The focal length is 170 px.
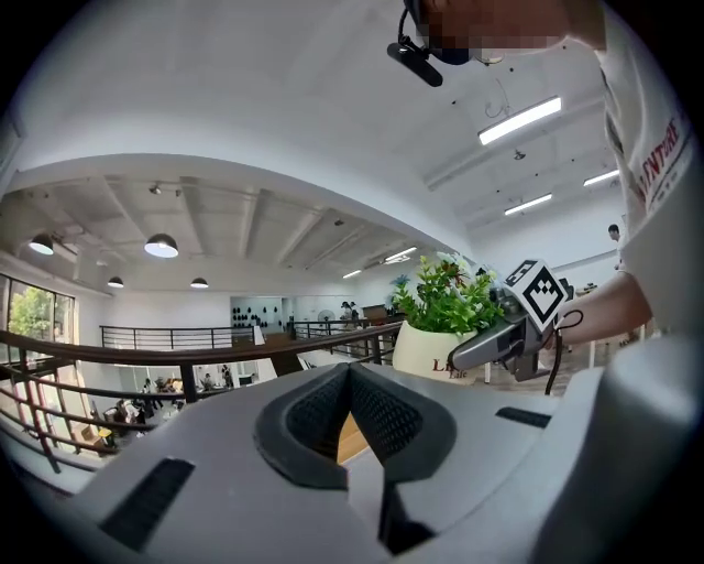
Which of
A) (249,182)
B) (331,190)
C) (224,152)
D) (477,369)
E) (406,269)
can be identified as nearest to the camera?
(477,369)

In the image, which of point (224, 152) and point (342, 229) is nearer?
point (224, 152)

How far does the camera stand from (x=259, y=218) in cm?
384.6

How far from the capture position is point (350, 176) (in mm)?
1517

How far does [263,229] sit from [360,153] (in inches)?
144.28

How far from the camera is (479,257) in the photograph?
4373mm

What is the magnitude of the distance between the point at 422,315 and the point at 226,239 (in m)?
5.80

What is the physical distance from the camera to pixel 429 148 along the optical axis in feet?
7.53

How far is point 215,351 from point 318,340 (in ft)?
1.91

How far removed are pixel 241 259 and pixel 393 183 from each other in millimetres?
5741

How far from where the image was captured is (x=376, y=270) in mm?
6820

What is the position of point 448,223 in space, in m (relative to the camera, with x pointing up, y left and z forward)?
(1.316, -2.164, 3.232)

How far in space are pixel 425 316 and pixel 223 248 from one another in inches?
248.52

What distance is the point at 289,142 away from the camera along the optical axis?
3.773ft

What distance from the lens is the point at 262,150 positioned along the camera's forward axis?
38.26 inches

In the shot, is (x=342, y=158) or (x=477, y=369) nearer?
(x=477, y=369)

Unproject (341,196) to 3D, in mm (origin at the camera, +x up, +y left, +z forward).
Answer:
(764, 75, 1373)

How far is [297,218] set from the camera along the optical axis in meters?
4.12

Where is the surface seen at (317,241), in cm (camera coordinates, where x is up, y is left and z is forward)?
(130.9, 104.5, 516.3)

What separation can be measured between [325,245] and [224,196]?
323.7cm

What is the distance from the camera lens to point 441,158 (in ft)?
8.17

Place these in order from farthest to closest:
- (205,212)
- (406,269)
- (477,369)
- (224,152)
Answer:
(406,269) → (205,212) → (224,152) → (477,369)

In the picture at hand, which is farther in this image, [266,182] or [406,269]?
[406,269]
